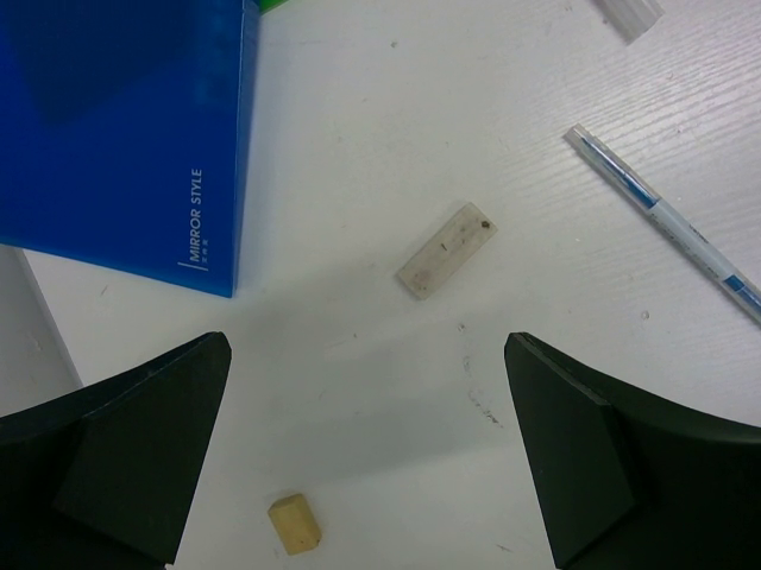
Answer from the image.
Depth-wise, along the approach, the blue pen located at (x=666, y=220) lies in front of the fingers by 3.3 inches.
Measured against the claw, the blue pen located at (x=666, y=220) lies right.
